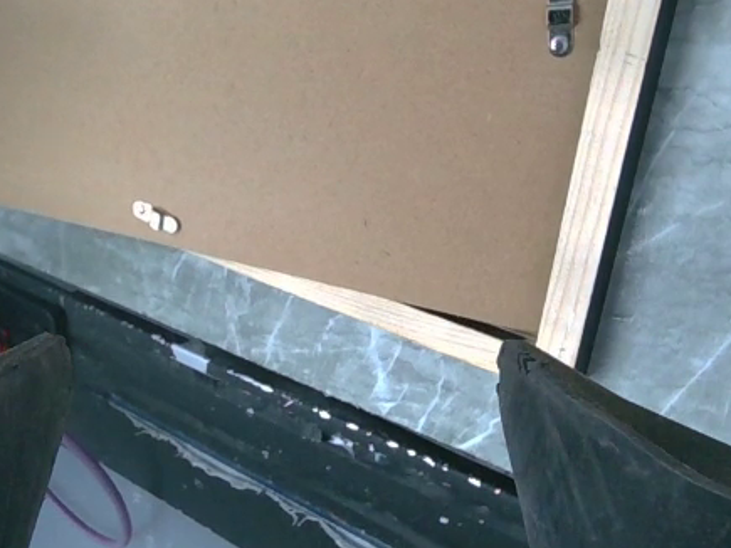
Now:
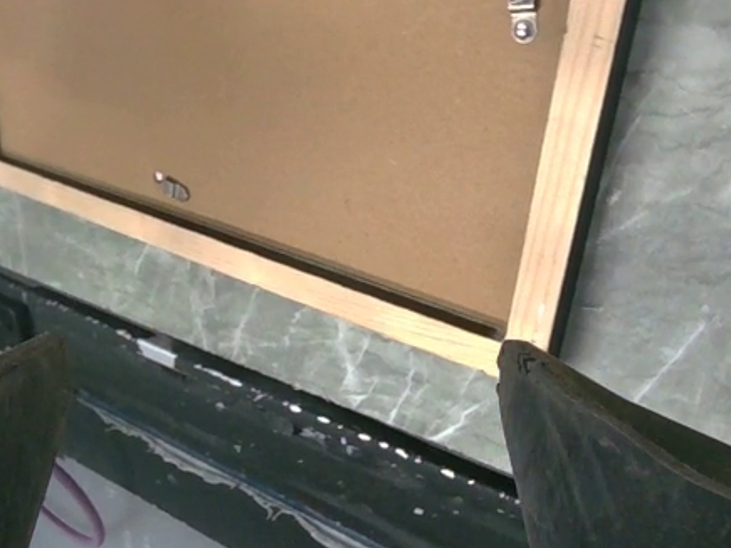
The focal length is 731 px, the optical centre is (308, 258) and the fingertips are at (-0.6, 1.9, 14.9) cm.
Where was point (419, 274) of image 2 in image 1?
[446, 287]
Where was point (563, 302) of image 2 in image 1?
[593, 311]
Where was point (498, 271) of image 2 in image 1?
[529, 281]
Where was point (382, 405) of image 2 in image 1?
[411, 413]
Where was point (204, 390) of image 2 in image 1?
[235, 396]
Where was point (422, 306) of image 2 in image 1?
[451, 316]
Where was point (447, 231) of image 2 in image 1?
[480, 241]
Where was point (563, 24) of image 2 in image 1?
[597, 42]
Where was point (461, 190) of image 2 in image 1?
[491, 204]
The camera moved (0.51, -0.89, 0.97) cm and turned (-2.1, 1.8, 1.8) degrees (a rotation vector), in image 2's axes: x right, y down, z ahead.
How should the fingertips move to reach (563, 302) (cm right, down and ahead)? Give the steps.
In image 1: (593, 311)
Lens distortion: small
Corrected for the turn = (593, 311) rotated by (2.1, -1.8, -1.8) degrees = (567, 275)
Parallax in y = 275 - 302 = -27 px
Pixels from centre = 275 - 258 = 17 px
Depth = (focal length · move down - pixels from centre · move ahead) / parallax = (731 · (-0.89) - 17 · 0.97) / (-27) = (-650.59 - 16.49) / (-27) = -667.08 / (-27) = 24.7 cm
Right of the camera = (x - centre x) · depth / focal length = (563 - 308) · 24.7 / 731 = 8.6 cm
Down from the camera = (y - centre y) · depth / focal length = (302 - 258) · 24.7 / 731 = 1.5 cm
From the fingertips = (right, down, depth) - fingertips = (8.6, 1.5, 24.7) - (-0.6, 1.9, 14.9) = (9.2, -0.4, 9.8) cm
Is that point where the fingertips would close? no
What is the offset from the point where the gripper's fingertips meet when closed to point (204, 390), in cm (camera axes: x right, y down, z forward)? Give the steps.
In image 1: (235, 396)
Lens distortion: small
Corrected for the turn = (235, 396) rotated by (2.1, -1.8, -1.8) degrees = (216, 371)
Parallax in y = 371 - 390 = -19 px
Pixels from centre = 371 - 258 = 113 px
Depth = (focal length · move down - pixels from centre · move ahead) / parallax = (731 · (-0.89) - 113 · 0.97) / (-19) = (-650.59 - 109.61) / (-19) = -760.2 / (-19) = 40.0 cm
Right of the camera = (x - centre x) · depth / focal length = (204 - 308) · 40.0 / 731 = -5.7 cm
Down from the camera = (y - centre y) · depth / focal length = (390 - 258) · 40.0 / 731 = 7.2 cm
From the fingertips = (right, down, depth) - fingertips = (-5.7, 7.2, 40.0) - (-0.6, 1.9, 14.9) = (-5.1, 5.3, 25.1) cm
Is that point where the fingertips would close? no
